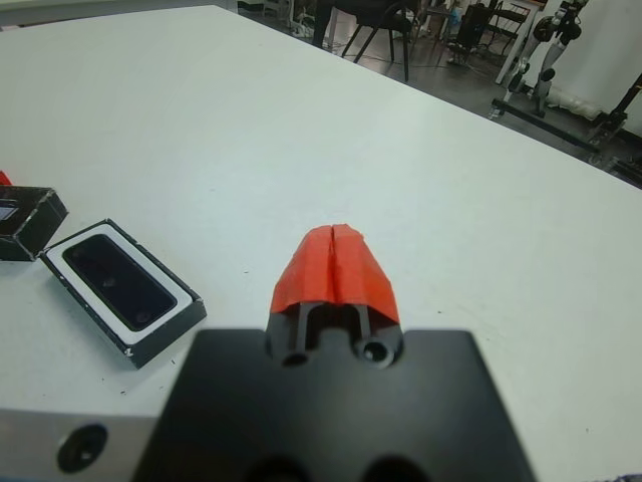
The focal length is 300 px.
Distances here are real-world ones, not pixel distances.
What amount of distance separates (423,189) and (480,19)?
12.067 ft

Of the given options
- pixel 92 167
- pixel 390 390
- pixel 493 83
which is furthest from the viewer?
pixel 493 83

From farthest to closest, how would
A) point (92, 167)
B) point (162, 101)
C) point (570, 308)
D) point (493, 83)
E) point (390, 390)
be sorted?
point (493, 83) > point (162, 101) > point (92, 167) > point (570, 308) > point (390, 390)

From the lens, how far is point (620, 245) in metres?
0.310

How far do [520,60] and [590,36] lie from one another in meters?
0.488

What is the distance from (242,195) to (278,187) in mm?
37

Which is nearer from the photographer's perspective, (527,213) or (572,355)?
(572,355)

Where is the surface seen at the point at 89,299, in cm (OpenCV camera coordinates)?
(-14.2, 2.4, 17.5)

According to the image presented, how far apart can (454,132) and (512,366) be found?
1.156 ft

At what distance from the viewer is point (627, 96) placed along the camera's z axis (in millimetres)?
1873

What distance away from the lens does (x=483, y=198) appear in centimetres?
33.3

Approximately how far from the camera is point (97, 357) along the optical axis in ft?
0.563

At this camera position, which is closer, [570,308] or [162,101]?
[570,308]

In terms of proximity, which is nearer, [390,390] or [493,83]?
[390,390]

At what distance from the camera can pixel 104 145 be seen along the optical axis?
0.998 ft

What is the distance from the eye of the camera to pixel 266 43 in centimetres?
58.8

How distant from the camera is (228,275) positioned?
0.727ft

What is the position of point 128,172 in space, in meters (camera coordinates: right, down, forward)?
(-0.191, -0.083, 0.282)

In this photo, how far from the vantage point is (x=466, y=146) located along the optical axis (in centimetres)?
41.2

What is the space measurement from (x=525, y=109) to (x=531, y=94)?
0.409 metres

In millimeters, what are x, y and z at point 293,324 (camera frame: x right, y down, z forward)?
(-9, 15, 70)

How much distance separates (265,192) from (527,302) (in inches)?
9.78

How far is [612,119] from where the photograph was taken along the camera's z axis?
1.944 meters
